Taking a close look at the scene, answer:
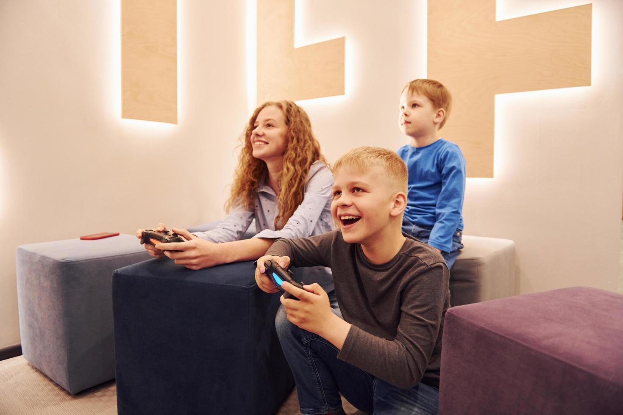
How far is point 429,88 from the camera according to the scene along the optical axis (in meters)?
1.74

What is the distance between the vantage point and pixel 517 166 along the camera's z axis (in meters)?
1.99

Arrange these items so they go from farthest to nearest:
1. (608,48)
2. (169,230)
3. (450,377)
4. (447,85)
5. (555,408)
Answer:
(447,85), (608,48), (169,230), (450,377), (555,408)

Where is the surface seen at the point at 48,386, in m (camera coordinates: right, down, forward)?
(-0.99, 0.67, 1.48)

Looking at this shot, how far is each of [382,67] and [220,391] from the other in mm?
2000

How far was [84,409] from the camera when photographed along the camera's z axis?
1.34 metres

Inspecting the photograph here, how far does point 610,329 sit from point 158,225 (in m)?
1.21

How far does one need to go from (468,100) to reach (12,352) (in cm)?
249

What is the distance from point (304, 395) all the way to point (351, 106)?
1.88 m

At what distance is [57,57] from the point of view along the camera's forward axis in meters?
1.89

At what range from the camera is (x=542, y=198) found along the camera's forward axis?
76.2 inches

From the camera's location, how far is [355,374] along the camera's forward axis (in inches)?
40.2

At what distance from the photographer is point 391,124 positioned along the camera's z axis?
7.80 feet

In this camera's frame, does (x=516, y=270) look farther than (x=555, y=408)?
Yes

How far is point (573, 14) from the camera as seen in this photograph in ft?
5.90

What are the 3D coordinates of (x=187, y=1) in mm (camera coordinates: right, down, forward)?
(-790, -1311, 2527)

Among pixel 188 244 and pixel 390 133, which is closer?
pixel 188 244

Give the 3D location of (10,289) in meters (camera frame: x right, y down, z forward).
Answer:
(-1.35, 0.37, 1.78)

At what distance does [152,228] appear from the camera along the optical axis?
2371 mm

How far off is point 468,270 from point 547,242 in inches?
23.9

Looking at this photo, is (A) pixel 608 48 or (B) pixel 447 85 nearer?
(A) pixel 608 48

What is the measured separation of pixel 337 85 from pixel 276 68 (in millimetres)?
549

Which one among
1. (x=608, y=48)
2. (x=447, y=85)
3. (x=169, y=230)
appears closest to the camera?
(x=169, y=230)
